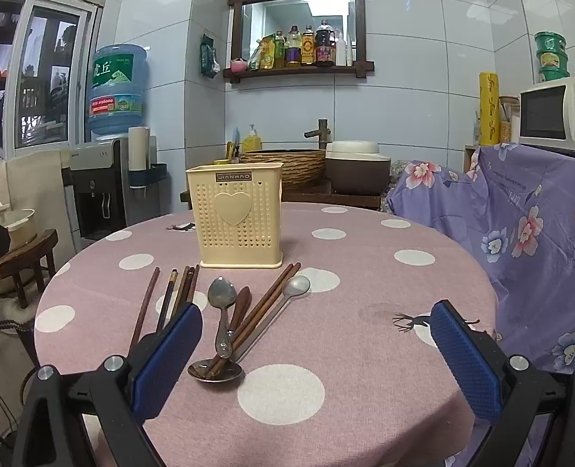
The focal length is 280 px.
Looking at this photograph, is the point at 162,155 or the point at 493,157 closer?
the point at 493,157

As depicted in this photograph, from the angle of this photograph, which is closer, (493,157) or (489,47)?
(493,157)

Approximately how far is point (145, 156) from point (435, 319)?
3.592 feet

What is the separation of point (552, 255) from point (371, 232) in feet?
1.631

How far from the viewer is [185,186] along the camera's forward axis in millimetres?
1165

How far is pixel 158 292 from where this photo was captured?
364mm

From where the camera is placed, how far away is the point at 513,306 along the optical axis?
60.4cm

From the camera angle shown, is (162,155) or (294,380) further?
(162,155)

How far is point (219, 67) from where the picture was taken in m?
1.137

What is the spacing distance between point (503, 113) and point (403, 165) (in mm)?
578

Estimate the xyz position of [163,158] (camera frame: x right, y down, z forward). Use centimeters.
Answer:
(-55.6, -32.4, 114.9)

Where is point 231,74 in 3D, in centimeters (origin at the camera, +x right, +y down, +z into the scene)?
(-30.8, -81.7, 129.4)

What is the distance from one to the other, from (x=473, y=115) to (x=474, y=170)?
1.303 ft

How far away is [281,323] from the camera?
0.302 metres

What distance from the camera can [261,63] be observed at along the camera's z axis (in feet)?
4.005

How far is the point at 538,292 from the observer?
50.8cm

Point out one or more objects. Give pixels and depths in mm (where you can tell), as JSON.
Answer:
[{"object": "purple floral cloth", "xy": [568, 257]}, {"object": "pink polka-dot cloth", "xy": [361, 340], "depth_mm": 265}, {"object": "wooden spoon", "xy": [241, 308], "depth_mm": 319}, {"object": "cream perforated utensil holder", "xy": [239, 218], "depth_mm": 411}, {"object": "microwave", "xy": [559, 114]}]

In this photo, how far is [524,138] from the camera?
76.4 cm
